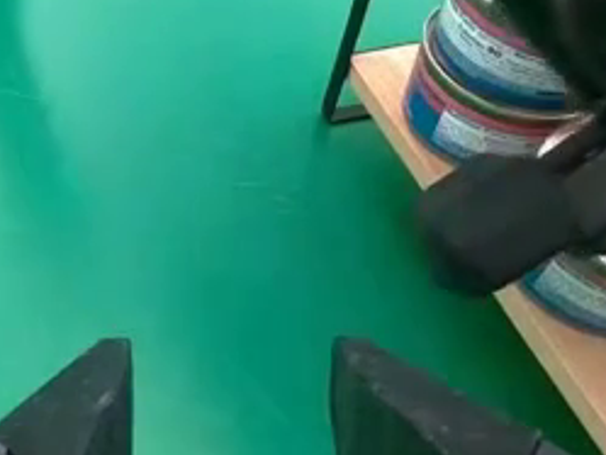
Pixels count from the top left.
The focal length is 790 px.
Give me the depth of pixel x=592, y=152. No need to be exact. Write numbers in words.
twenty-six centimetres
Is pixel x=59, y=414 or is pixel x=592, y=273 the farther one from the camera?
pixel x=592, y=273
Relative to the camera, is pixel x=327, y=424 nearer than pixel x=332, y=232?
yep
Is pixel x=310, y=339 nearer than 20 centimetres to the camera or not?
nope
